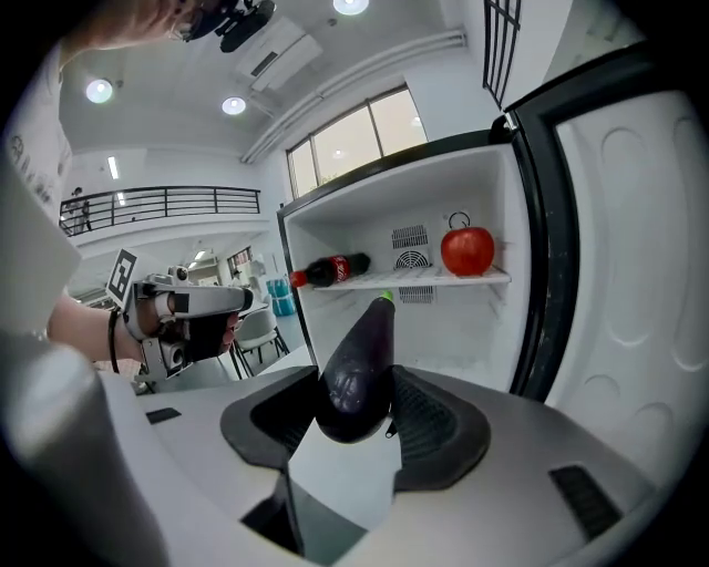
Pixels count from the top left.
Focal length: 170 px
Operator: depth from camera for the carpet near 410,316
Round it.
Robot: The camera can't see the carpet from here.
Operator: Is the dark purple eggplant near 360,352 less than 2 inches away from where the picture was taken? Yes or no?
Robot: no
Operator: Which of the open fridge near 443,332 and the surface at 328,207 is the camera farther from?
Robot: The open fridge near 443,332 lies farther out.
Operator: Where in the image do you see the red apple, and how far from the camera (in inches)?
Robot: 468,249, 8 inches
Operator: Give a pixel on a cola bottle, and its distance along the optical axis in inches.
Robot: 328,269, 13 inches
